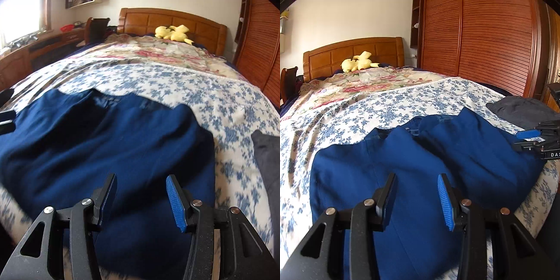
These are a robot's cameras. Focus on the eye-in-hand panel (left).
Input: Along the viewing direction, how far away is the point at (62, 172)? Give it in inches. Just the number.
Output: 7
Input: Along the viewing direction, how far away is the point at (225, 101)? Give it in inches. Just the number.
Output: 15
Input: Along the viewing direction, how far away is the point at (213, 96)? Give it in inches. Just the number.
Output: 16
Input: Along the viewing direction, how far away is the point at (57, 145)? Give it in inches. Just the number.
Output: 8
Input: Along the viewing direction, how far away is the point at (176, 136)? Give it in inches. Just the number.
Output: 8
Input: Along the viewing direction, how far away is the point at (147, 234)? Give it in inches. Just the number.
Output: 5
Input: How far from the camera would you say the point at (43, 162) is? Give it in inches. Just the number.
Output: 7
